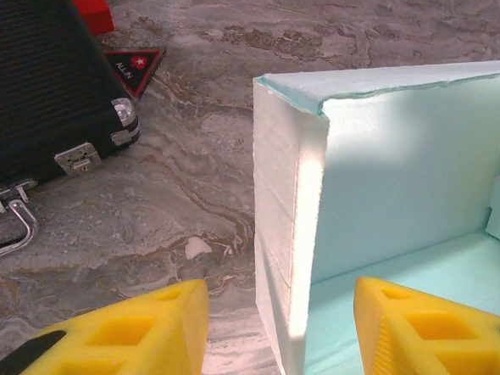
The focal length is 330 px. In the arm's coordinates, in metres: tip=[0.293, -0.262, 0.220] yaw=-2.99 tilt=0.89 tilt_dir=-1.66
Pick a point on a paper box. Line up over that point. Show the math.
Paper box: pixel (385, 165)
Where the gripper would land: (211, 310)
Offset right in the picture ≈ 0.059 m
Offset up in the picture ≈ 0.060 m
Picture right, in the arm's axes = (cos(yaw), sin(yaw)) = (cos(-2.99), sin(-2.99)) = (-0.989, -0.151)
Picture up, in the arm's axes = (-sin(yaw), cos(yaw)) = (0.151, -0.989)
Move = offset right × picture right + offset up × picture up = 0.059 × (-0.989, -0.151) + 0.060 × (0.151, -0.989) = (-0.049, -0.068) m
Goal = tip + move = (0.293, -0.262) + (-0.049, -0.068) = (0.244, -0.330) m
Length of the move = √((-0.049)² + (-0.068)²) = 0.084 m
Lined up to begin with (within 0.02 m)? 0.084 ≥ 0.02, so no
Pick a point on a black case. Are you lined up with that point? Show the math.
Black case: pixel (69, 112)
Where the gripper would land: (211, 310)
Offset right in the picture ≈ -0.116 m
Offset up in the picture ≈ 0.126 m
Picture right, in the arm's axes = (cos(yaw), sin(yaw)) = (cos(-2.99), sin(-2.99)) = (-0.989, -0.151)
Picture up, in the arm's axes = (-sin(yaw), cos(yaw)) = (0.151, -0.989)
Move = offset right × picture right + offset up × picture up = -0.116 × (-0.989, -0.151) + 0.126 × (0.151, -0.989) = (0.134, -0.107) m
Goal = tip + move = (0.293, -0.262) + (0.134, -0.107) = (0.427, -0.369) m
Length of the move = √(0.134² + (-0.107)²) = 0.171 m
Lined up (within 0.02 m)? 0.171 ≥ 0.02, so no
